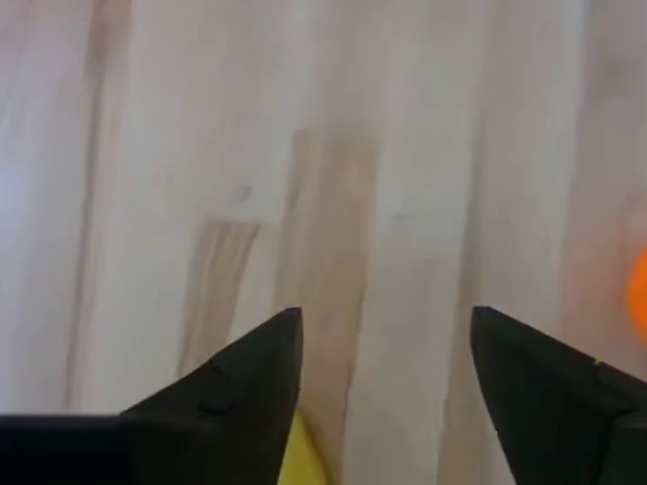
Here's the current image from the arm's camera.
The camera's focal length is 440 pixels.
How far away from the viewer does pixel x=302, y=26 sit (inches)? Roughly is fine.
8
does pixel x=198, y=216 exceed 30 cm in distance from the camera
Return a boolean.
False
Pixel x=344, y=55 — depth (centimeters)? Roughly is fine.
21
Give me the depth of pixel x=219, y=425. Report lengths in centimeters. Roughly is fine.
6
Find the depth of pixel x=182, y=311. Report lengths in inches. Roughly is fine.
9
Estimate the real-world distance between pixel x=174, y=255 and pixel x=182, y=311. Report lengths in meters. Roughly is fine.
0.03
